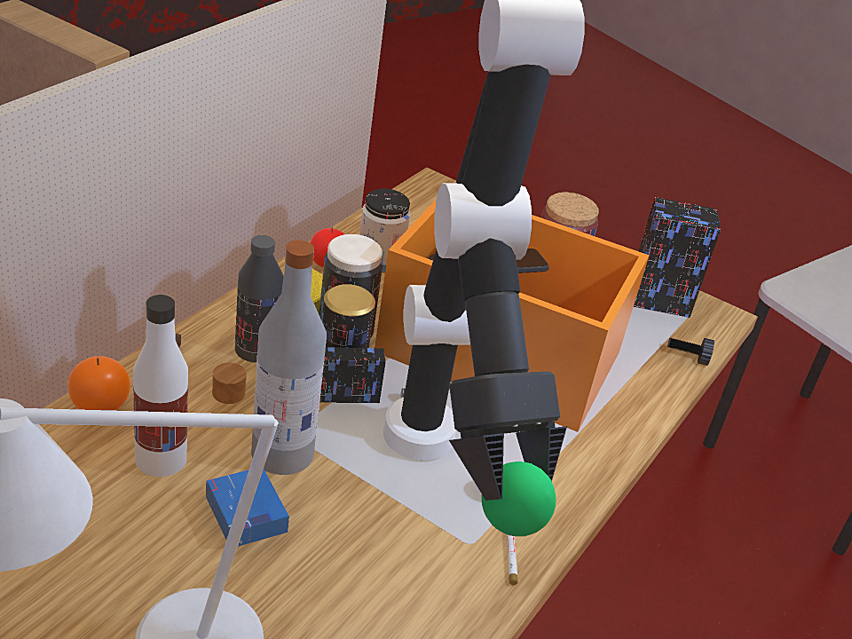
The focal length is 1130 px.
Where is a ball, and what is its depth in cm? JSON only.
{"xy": [522, 500], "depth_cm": 97.7}
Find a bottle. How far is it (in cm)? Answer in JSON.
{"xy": [256, 295], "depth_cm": 143.5}
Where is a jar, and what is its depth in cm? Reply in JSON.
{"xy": [385, 218], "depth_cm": 164.8}
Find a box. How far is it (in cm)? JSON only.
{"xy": [262, 512], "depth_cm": 125.4}
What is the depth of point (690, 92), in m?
4.320
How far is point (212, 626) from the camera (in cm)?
113.7
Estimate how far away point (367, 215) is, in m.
1.659
